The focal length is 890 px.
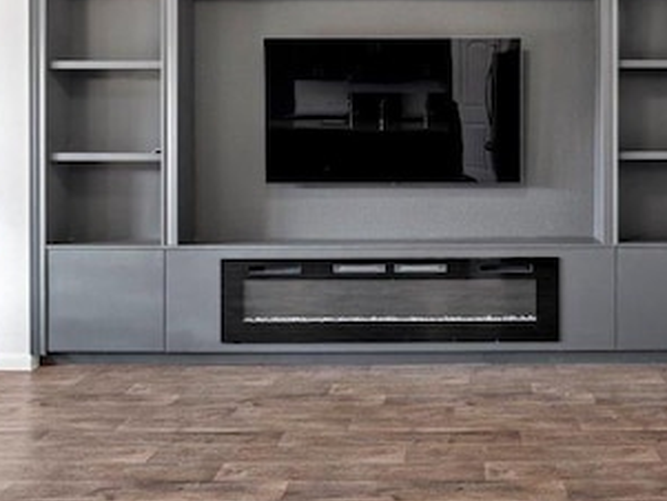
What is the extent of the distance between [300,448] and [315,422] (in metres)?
0.32

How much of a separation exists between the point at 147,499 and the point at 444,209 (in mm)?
2391

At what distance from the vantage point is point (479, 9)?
476 centimetres

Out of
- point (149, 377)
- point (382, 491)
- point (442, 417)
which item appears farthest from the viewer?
point (149, 377)

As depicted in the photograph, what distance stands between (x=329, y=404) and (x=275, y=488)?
37.5 inches

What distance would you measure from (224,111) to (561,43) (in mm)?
1904

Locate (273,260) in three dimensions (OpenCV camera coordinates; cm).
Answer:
(-29, 4, 471)

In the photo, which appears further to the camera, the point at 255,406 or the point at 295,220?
the point at 295,220

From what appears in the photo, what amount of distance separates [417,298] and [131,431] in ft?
5.08

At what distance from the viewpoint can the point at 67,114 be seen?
504 centimetres

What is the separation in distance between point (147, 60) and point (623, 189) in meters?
2.64

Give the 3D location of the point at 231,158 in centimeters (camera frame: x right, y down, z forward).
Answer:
(-55, -52, 506)

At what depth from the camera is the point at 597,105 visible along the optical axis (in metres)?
4.63

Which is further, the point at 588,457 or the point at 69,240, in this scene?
the point at 69,240

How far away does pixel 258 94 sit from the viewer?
5.00 metres

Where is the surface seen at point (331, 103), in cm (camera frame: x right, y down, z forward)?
(-1, -79, 475)

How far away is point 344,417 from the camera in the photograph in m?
3.89

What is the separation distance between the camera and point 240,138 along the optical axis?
198 inches

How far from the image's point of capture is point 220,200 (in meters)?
5.11

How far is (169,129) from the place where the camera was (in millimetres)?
4719

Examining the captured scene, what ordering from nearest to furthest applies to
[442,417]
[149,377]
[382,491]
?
[382,491] → [442,417] → [149,377]

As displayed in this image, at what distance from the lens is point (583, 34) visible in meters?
4.69

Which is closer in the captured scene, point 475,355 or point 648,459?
point 648,459
